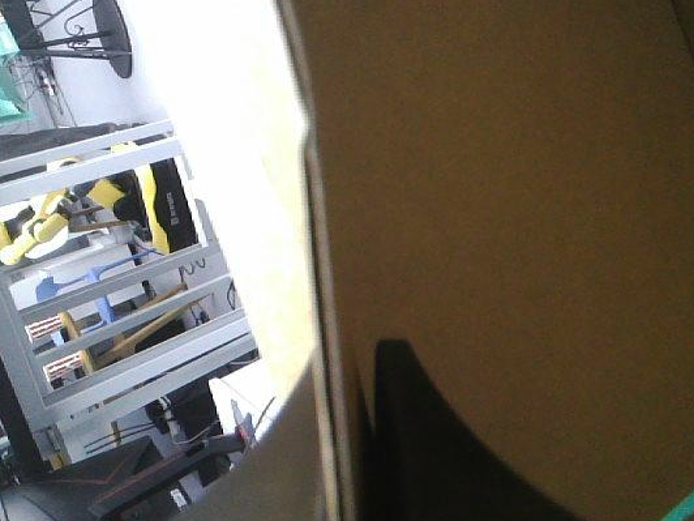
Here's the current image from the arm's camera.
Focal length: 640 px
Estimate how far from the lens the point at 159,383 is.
around 177.0 cm
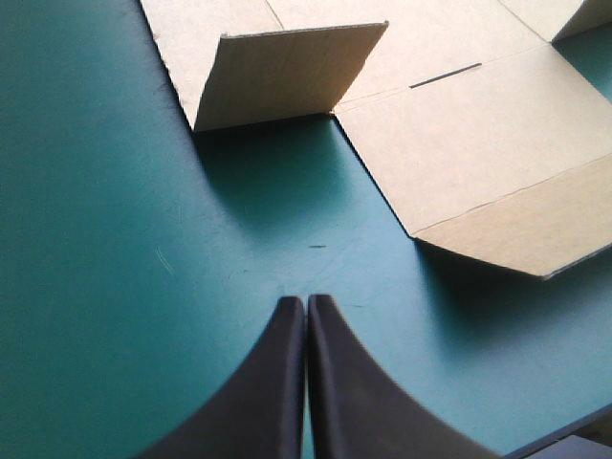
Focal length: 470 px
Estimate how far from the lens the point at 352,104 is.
around 31.5 cm
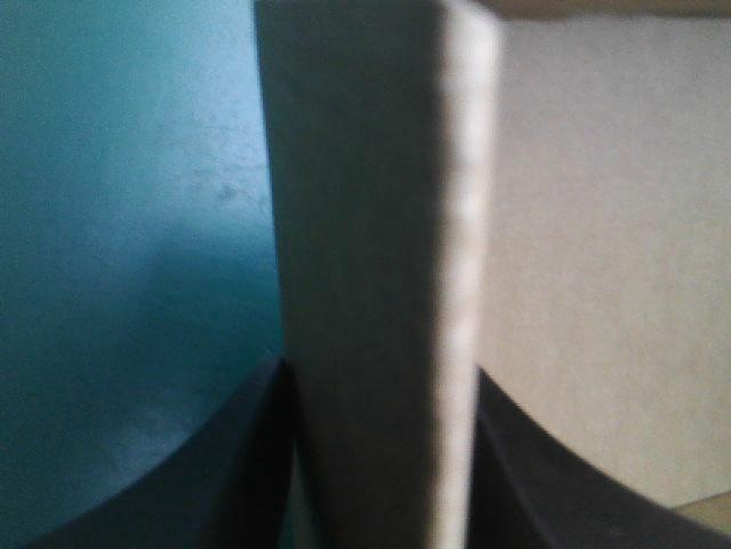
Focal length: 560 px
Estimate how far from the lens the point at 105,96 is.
around 26.5 cm
